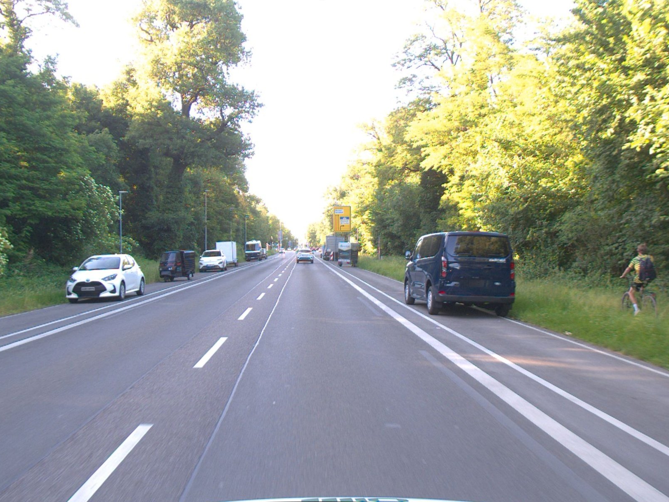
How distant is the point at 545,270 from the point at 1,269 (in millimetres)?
22477

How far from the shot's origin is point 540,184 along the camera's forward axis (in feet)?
97.4

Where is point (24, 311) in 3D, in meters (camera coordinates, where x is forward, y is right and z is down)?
(18.81, -8.72, 1.61)

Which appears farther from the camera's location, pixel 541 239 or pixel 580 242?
pixel 541 239

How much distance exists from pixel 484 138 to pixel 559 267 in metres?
6.19

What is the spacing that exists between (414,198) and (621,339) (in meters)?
44.5

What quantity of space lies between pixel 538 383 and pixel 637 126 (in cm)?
1261

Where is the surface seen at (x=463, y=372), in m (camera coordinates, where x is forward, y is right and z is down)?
(8.72, 1.65, 1.49)

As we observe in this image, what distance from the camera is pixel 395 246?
75367 mm

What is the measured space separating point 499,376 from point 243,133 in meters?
55.5

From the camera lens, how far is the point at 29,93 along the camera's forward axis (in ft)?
109

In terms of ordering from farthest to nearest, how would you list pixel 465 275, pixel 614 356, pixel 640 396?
pixel 465 275 > pixel 614 356 > pixel 640 396

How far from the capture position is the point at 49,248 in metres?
34.6

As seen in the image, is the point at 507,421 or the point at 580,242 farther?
the point at 580,242

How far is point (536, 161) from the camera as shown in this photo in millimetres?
33659

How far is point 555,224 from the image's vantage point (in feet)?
94.2

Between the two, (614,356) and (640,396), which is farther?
(614,356)

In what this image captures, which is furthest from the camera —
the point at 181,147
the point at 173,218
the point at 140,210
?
the point at 140,210

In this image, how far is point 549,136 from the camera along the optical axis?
29698mm

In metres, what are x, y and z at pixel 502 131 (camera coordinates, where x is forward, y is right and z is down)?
(30.67, 7.57, -5.17)

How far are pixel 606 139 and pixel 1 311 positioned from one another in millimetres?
18024

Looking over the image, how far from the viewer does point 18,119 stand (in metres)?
30.1

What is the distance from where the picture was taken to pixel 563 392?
7624 mm
